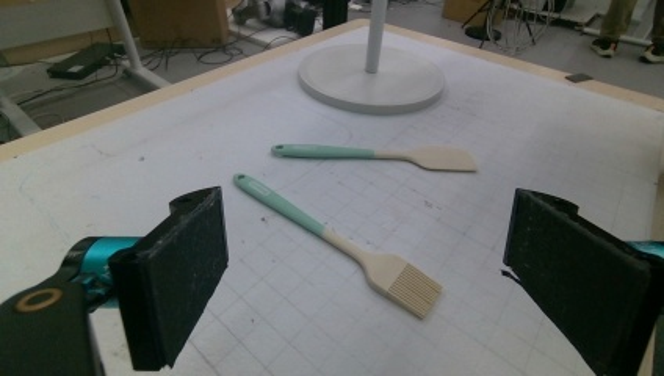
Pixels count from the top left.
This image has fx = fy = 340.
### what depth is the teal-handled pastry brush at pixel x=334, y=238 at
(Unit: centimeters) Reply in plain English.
From the lens, the teal-handled pastry brush at pixel x=334, y=238 is about 26.6 centimeters away.

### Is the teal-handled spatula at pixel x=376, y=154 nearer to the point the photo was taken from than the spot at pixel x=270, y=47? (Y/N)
Y.

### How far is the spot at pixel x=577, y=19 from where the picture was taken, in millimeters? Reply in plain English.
In camera coordinates, the spot at pixel x=577, y=19 has a depth of 2542 millimeters.

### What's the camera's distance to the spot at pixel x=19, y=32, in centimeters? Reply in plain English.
The estimated depth of the spot at pixel x=19, y=32 from the camera is 137.4 centimeters.

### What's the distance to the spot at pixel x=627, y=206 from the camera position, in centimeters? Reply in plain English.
From the viewpoint of this photo, the spot at pixel x=627, y=206 is 31.7 centimeters away.

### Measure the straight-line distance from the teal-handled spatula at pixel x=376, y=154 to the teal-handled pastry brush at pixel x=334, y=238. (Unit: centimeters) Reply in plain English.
The distance of the teal-handled spatula at pixel x=376, y=154 from the teal-handled pastry brush at pixel x=334, y=238 is about 12.1 centimeters.

